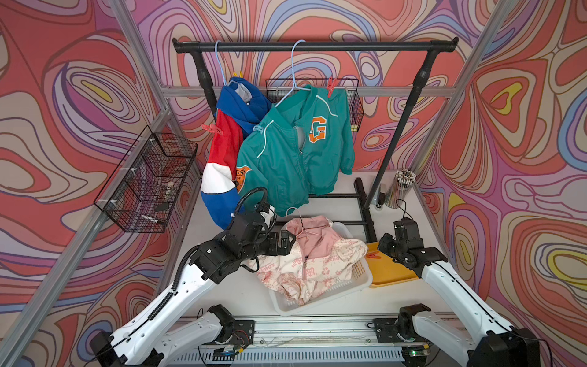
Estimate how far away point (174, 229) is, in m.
1.029
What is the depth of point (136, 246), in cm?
79.4
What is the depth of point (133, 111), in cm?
77.7
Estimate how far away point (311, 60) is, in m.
0.855
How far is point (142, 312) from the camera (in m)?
0.415
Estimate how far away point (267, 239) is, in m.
0.606
